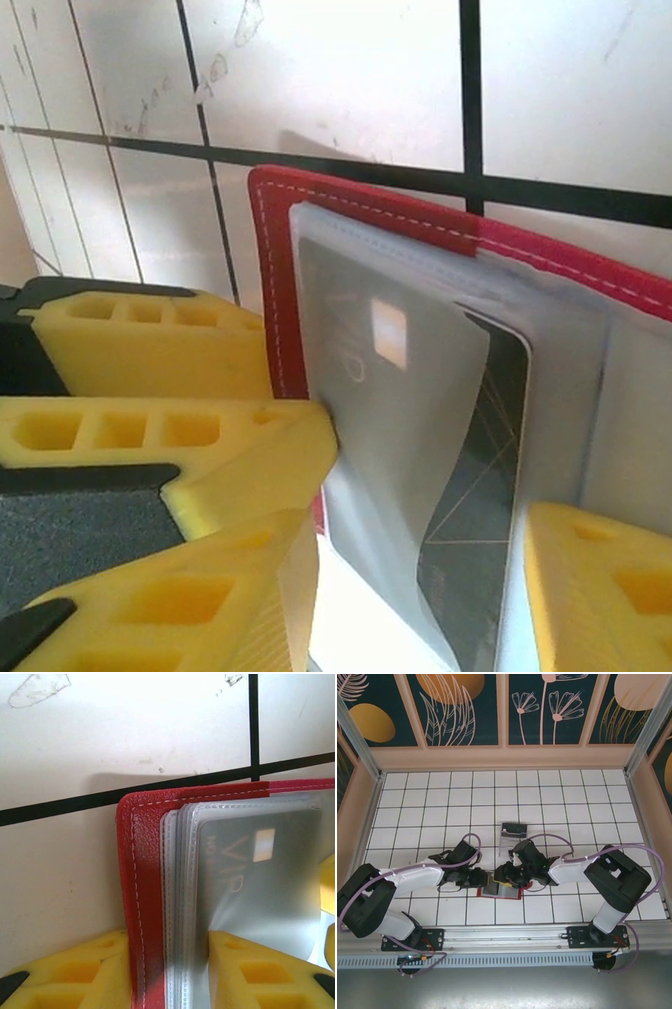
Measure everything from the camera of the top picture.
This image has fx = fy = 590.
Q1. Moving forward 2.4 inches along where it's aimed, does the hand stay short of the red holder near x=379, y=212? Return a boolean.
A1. false

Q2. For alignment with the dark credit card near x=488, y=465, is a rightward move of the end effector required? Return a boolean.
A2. true

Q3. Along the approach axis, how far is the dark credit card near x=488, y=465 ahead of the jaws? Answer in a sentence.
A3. To be level with the dark credit card near x=488, y=465, the gripper must still advance 0.006 metres.

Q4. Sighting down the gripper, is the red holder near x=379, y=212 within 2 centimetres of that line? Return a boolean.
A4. false

